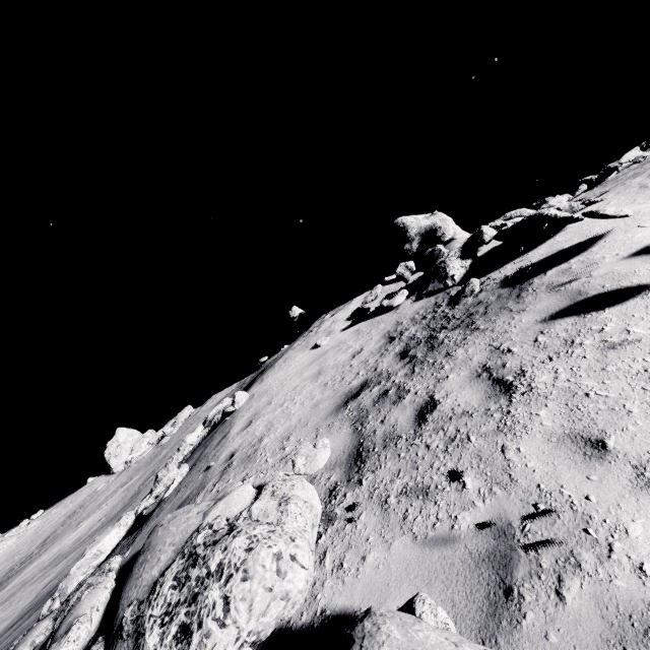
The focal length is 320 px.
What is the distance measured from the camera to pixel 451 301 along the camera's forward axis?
26.6 ft

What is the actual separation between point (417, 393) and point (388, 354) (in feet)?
7.51

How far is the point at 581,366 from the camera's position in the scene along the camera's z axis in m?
3.57

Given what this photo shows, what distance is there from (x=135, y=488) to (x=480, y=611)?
63.3ft

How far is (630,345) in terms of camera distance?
342cm

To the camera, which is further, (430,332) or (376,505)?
(430,332)

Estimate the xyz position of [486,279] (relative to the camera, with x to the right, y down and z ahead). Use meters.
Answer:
(4.00, -1.12, 8.03)

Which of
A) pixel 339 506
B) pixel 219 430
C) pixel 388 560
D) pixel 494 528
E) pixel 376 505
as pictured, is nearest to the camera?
pixel 494 528

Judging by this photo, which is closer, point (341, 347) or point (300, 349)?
point (341, 347)

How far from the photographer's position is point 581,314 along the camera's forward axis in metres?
4.46

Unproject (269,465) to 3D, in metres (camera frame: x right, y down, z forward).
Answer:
(-0.93, 2.37, 5.48)

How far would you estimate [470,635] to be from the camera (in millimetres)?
2057

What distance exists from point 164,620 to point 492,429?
3516mm

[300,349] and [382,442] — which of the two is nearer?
[382,442]

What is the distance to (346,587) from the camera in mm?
2887

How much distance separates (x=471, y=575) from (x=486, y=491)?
0.73m

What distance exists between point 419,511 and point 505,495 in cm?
80

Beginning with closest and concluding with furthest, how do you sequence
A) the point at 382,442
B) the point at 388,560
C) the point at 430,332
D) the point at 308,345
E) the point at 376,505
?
1. the point at 388,560
2. the point at 376,505
3. the point at 382,442
4. the point at 430,332
5. the point at 308,345

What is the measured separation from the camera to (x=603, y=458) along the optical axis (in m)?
2.52

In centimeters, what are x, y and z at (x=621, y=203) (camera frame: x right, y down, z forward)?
(1008, -413, 1107)

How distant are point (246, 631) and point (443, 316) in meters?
6.60

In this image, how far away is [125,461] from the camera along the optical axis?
2712cm

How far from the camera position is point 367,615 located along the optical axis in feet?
6.86
